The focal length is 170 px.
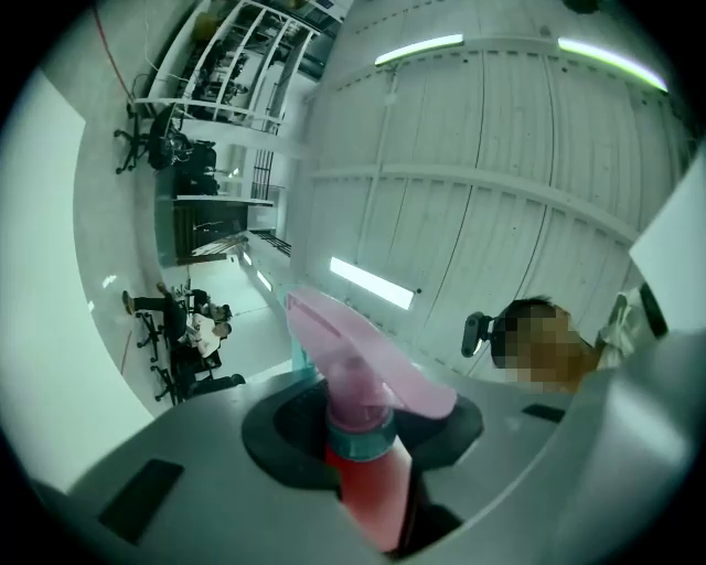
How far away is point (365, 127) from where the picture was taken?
192.0 cm

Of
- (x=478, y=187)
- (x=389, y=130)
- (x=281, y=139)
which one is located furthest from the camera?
(x=281, y=139)

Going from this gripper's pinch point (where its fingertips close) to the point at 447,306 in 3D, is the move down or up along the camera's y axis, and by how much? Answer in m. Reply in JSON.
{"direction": "down", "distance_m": 0.220}

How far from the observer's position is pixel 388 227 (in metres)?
2.053

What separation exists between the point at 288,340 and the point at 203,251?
10.863 feet

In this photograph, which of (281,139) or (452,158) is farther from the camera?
(281,139)

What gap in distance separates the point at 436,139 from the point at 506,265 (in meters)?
1.557

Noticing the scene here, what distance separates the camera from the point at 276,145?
2099mm

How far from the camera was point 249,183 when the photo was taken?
454.2 centimetres

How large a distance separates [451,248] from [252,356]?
365.8 centimetres

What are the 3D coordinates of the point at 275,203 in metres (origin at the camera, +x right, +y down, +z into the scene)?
(-2.910, -2.873, 5.441)

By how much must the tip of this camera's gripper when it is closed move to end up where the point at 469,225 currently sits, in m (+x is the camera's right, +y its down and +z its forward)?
(1.146, -0.624, 1.340)

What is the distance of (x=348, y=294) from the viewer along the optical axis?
2.757m

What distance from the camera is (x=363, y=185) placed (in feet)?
7.168

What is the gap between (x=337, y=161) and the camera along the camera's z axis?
94.14 inches

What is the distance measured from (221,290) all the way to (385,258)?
4.490 m

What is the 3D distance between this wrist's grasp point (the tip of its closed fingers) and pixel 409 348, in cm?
232.2

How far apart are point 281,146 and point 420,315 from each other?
332.6 cm

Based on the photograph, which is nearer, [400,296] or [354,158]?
[400,296]

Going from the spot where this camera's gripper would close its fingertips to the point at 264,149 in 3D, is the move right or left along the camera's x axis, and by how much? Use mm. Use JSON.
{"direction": "left", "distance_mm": 1428}

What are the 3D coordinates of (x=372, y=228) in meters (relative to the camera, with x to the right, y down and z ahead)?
(0.236, -0.727, 2.214)

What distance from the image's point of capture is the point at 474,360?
1576 millimetres

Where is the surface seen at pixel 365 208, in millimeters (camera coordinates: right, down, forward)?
(150, -1043, 2229)

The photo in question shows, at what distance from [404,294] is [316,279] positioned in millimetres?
2140

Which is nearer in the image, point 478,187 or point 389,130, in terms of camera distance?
point 478,187

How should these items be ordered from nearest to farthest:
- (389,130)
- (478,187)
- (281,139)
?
(478,187) → (389,130) → (281,139)

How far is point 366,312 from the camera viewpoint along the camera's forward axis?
2.571 metres
